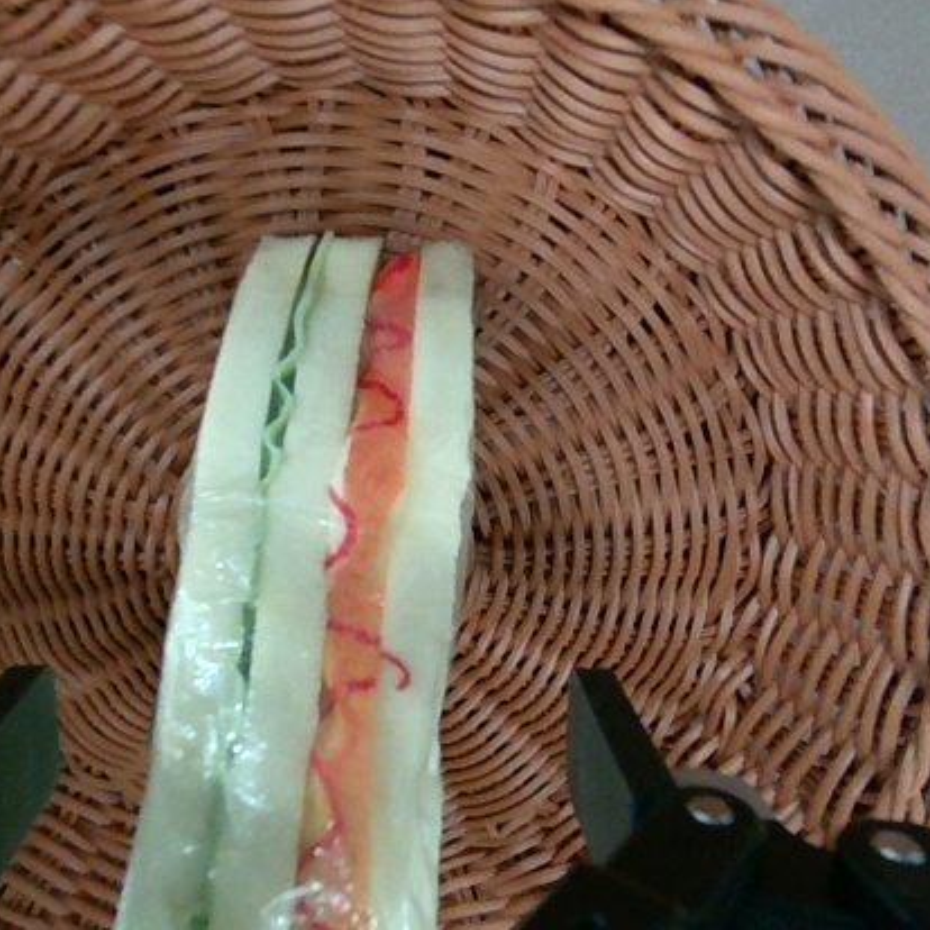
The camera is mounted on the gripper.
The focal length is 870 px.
Prompt: With the gripper fixed, is moving the round reddish-brown basket at (715, 302) to the right what it would take to align them? Return a boolean.
Response: False

Prompt: Relative to the sandwich at (322, 596), is the round reddish-brown basket at (715, 302) up or down in the image?
Response: Up.

Prompt: To end up at the round reddish-brown basket at (715, 302), should the sandwich at (322, 596) be nudged left or right?
Response: Right.

Prompt: Quick check: if the gripper pushes 8.8 cm straight ahead, do the fingertips go beyond the round reddish-brown basket at (715, 302)? Return a boolean.
Response: True

